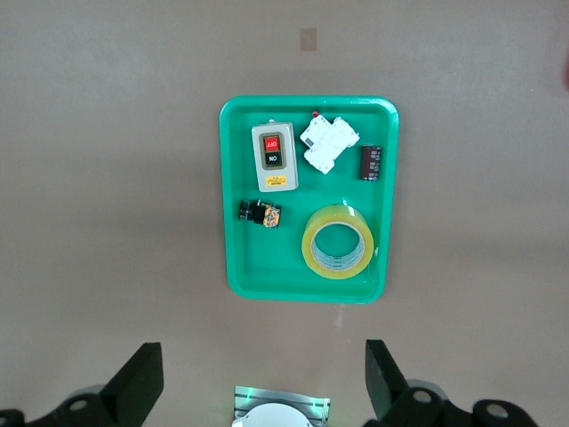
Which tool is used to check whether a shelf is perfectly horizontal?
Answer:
A spirit level
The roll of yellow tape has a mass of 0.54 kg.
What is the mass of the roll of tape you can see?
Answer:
0.54 kg
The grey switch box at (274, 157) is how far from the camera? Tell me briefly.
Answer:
Roughly 497 mm from the viewpoint.
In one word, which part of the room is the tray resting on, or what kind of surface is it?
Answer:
Surface
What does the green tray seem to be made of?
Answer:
Plastic
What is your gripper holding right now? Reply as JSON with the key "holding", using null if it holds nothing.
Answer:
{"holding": null}
